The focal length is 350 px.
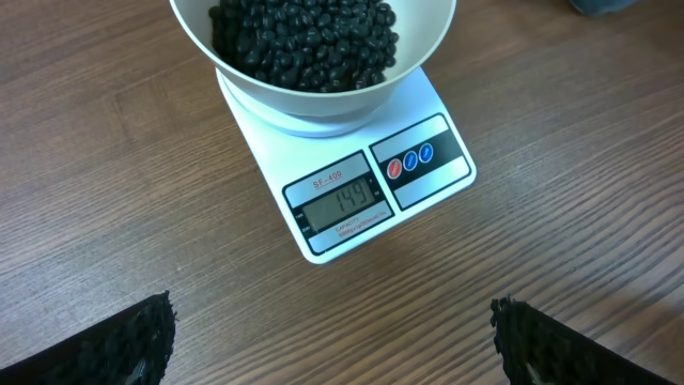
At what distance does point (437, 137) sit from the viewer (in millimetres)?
271

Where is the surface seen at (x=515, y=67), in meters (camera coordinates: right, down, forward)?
(0.160, -0.116, 0.319)

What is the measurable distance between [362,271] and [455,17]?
0.25 meters

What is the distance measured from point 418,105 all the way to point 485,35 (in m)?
0.12

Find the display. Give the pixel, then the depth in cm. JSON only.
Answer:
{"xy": [344, 200], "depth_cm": 25.5}

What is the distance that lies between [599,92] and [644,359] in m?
0.23

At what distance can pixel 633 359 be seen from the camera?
0.27 m

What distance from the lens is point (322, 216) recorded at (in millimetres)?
250

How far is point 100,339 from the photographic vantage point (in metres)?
0.07

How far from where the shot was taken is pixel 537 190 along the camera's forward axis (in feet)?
0.97

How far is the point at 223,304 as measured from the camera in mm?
248

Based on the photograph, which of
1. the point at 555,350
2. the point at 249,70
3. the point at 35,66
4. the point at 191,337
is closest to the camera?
the point at 555,350

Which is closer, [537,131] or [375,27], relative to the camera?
[375,27]

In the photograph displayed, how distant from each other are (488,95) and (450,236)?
134 millimetres

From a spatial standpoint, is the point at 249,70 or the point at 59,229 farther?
the point at 59,229

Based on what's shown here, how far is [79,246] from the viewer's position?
0.24 m

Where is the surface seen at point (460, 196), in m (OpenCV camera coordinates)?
(0.096, 0.002, 0.286)

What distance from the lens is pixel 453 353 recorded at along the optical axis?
0.26m
